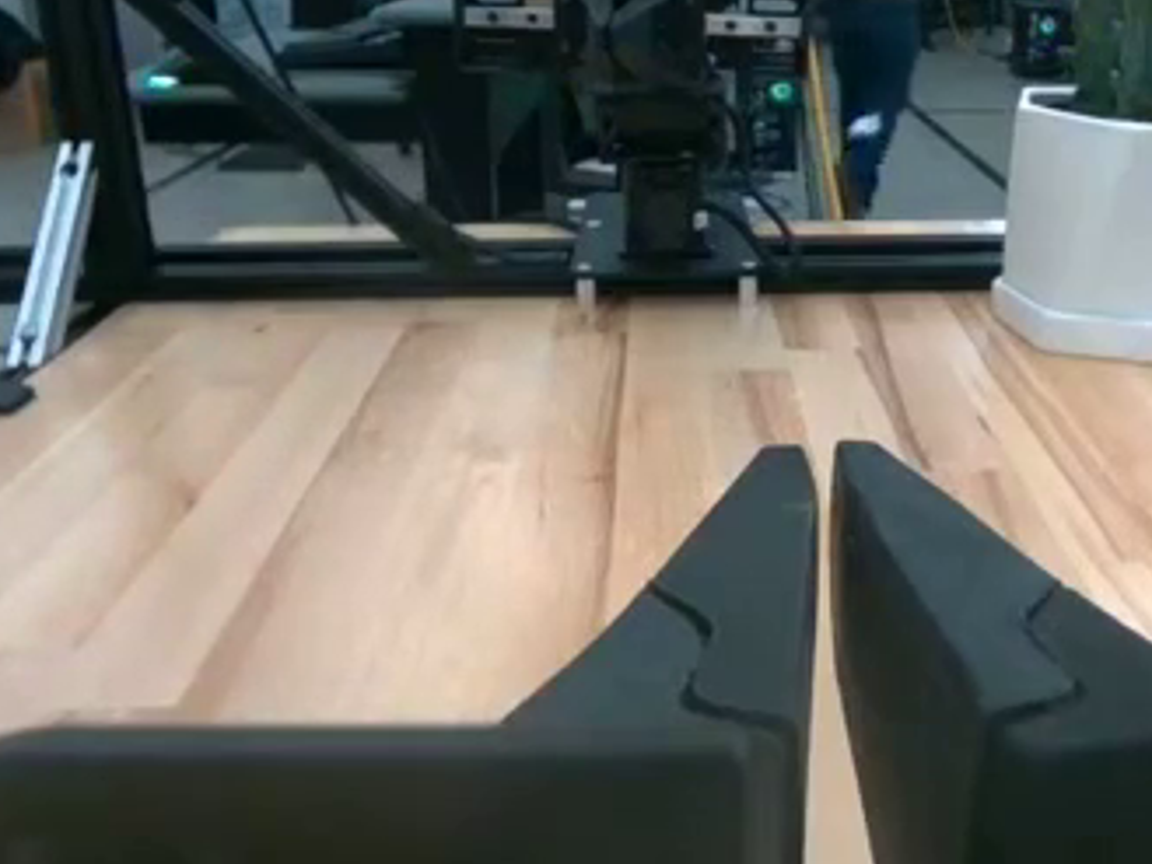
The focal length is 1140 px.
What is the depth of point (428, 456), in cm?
54.5
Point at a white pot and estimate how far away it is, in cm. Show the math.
Location: (1118, 197)
Opposite edges: (1103, 355), (1136, 123)
Size in pixels = sqrt((1136 - 1103)**2 + (355 - 123)**2) = 234 px
Actual size ~ 13.6 cm
Depth = focal length * actual size / size in pixels = 1140 * 13.6 / 234 = 66.3 cm
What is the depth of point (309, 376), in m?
0.64
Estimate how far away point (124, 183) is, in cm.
72.9
